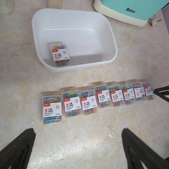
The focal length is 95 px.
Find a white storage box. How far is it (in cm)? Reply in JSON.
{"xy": [112, 44], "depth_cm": 31.2}
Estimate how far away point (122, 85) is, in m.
0.334
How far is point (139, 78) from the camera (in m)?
0.390
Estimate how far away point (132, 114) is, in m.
0.346
